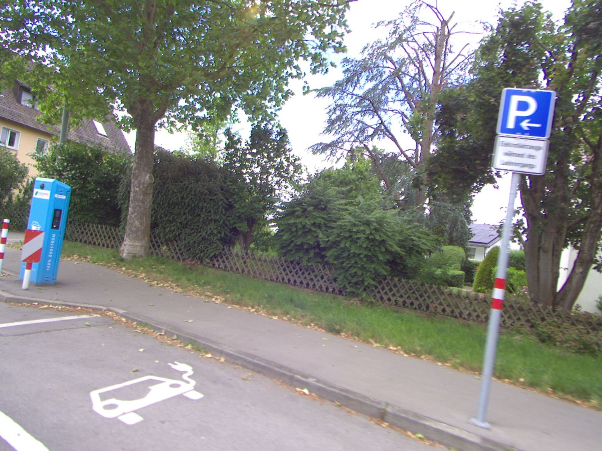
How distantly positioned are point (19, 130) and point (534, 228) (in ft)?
94.4

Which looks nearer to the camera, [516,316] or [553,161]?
[553,161]

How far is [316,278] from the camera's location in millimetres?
10424

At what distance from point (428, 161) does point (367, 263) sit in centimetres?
292

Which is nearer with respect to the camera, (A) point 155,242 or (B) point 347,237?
(B) point 347,237

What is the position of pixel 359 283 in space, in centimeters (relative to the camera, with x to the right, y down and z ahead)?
(157, 148, 985)

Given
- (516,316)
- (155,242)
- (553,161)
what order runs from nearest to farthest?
1. (553,161)
2. (516,316)
3. (155,242)

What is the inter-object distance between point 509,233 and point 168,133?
43.5 feet

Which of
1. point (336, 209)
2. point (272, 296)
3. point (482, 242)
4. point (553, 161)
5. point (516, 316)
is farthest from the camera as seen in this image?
point (482, 242)

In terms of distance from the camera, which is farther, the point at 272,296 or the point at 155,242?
the point at 155,242

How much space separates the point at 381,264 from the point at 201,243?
5473 mm

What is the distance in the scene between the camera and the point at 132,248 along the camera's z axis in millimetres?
9558

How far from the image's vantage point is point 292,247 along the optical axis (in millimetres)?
10432

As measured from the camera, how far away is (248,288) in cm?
817

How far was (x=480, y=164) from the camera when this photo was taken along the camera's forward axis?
8160 mm

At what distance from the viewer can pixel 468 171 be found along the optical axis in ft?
27.0

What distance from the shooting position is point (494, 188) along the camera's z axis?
8.17 m

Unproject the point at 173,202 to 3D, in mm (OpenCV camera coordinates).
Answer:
(-3906, -667, 11426)

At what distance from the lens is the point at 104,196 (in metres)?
12.8

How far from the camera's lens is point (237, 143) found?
1322cm

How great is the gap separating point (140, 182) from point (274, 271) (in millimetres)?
5479

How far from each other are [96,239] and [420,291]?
417 inches

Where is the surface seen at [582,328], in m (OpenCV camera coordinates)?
(6.16, 2.18, 8.01)
